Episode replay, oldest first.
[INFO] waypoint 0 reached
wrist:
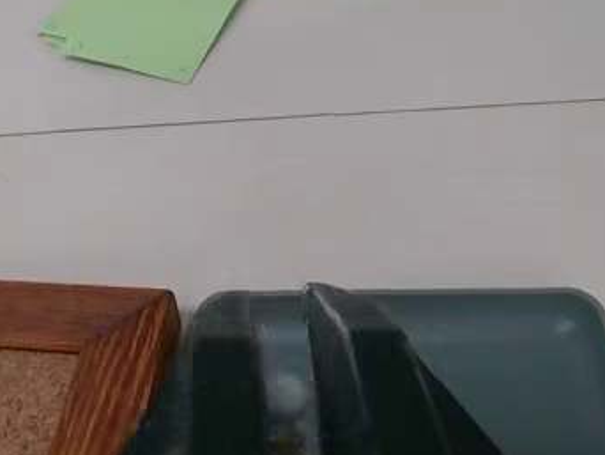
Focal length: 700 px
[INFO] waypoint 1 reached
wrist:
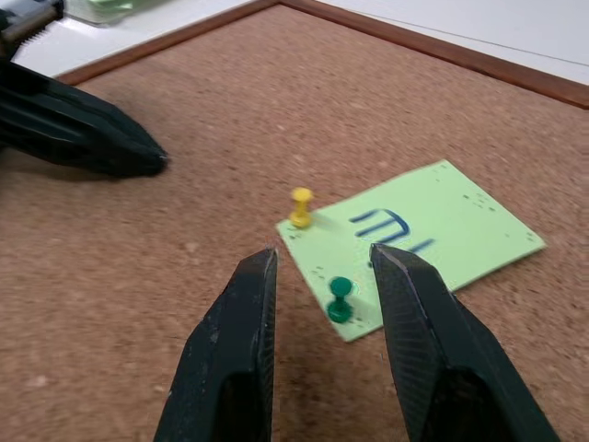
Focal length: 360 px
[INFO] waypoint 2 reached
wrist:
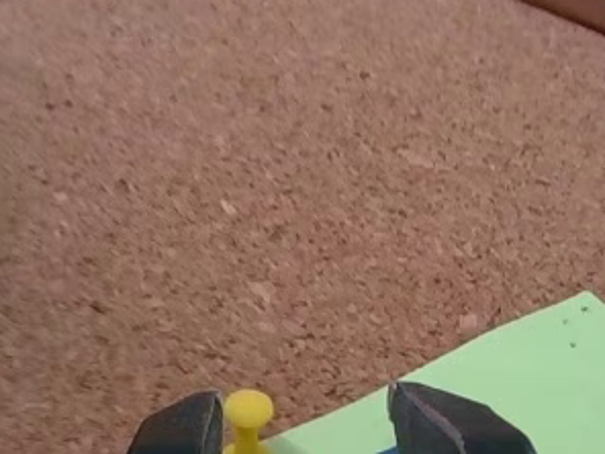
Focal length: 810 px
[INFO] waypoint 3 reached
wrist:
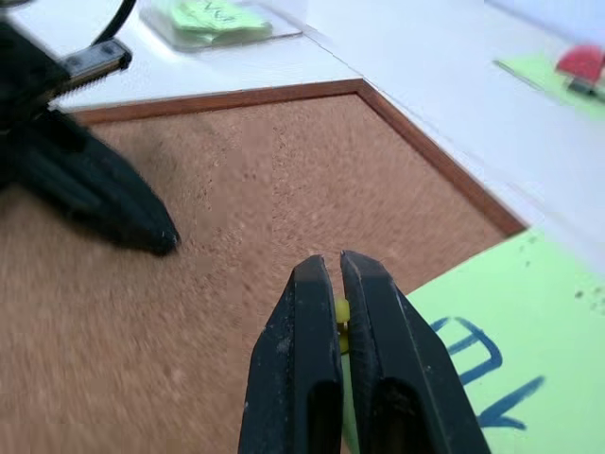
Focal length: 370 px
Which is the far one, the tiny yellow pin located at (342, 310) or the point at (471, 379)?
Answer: point at (471, 379)
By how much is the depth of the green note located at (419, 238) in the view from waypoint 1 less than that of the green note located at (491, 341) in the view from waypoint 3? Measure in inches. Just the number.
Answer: 1.1
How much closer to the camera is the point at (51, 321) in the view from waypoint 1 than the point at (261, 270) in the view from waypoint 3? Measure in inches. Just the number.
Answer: 1.9
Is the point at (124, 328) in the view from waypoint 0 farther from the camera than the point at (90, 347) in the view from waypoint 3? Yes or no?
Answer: yes
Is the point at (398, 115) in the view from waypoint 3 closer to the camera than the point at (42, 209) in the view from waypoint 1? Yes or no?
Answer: no
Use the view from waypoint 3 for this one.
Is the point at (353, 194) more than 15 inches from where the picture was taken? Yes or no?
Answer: no
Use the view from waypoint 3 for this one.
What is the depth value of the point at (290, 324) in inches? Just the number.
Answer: 2.8
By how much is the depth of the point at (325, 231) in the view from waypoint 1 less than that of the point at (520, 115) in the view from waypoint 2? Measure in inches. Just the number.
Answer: 2.0
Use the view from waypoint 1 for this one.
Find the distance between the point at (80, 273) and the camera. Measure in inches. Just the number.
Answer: 5.0
